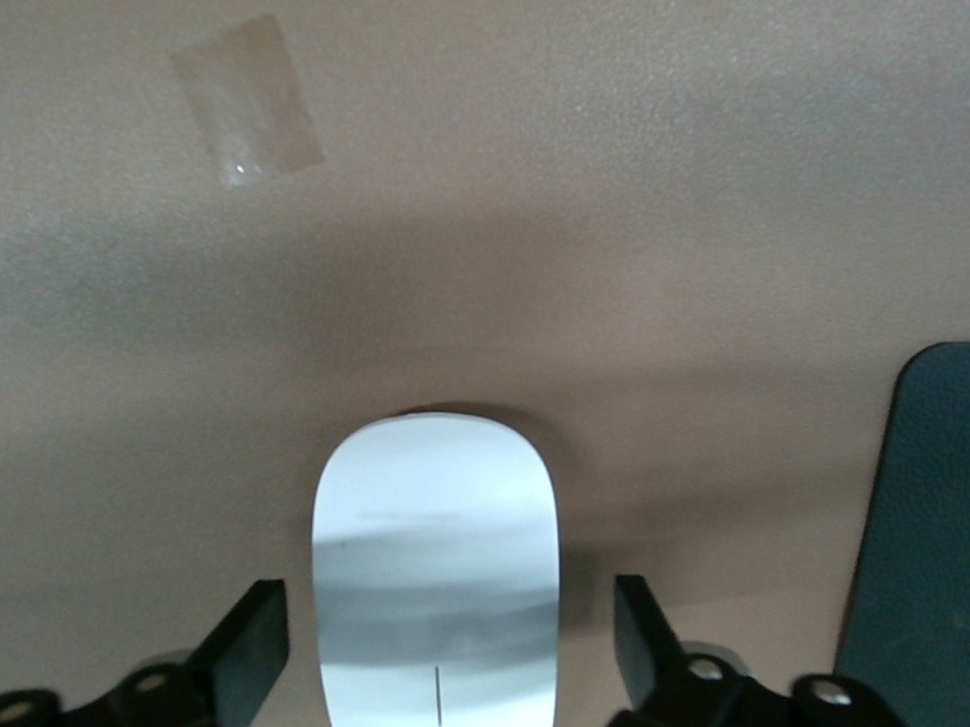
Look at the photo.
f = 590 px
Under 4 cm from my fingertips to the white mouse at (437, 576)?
Yes.
